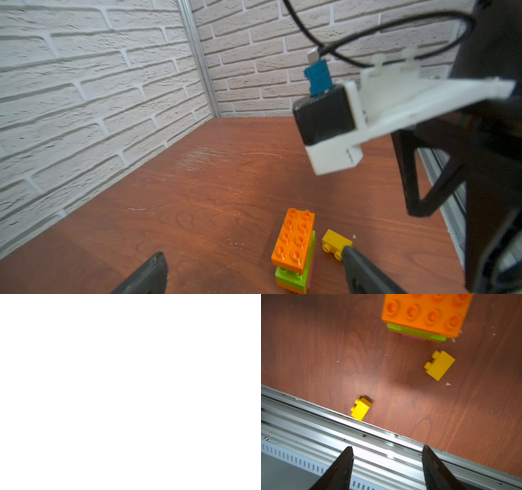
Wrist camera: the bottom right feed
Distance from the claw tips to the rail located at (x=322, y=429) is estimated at 178 mm.
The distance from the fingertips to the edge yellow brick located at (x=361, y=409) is 97 mm.
